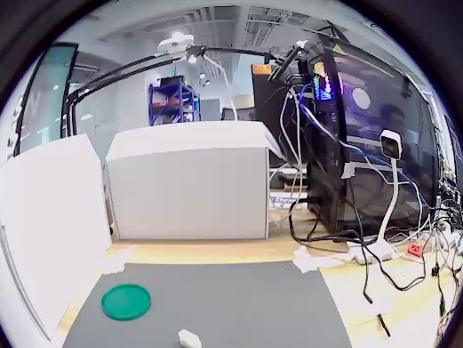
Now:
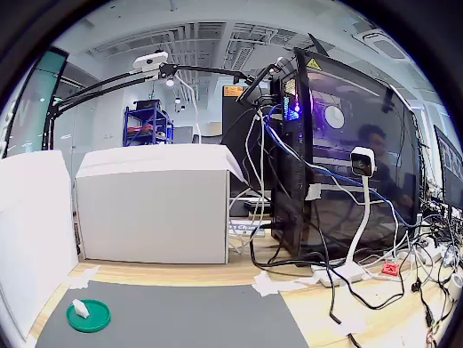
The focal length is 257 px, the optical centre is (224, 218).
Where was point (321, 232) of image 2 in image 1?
[356, 209]
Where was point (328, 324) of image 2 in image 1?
[361, 303]
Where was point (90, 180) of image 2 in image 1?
[122, 161]
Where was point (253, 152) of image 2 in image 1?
[288, 128]
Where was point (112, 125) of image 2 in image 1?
[136, 102]
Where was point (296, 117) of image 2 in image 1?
[328, 97]
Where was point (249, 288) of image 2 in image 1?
[289, 264]
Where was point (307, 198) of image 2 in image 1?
[343, 176]
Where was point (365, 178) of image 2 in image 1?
[394, 160]
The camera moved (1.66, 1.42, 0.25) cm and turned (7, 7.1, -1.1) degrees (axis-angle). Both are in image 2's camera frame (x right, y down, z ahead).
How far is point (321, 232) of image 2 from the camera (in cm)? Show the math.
In image 1: (356, 209)
Lens distortion: too large to triangulate
Depth by eye ≈ 49.0 cm
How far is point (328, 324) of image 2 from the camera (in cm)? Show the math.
In image 1: (361, 303)
Lens distortion: too large to triangulate
Depth by eye ≈ 30.2 cm
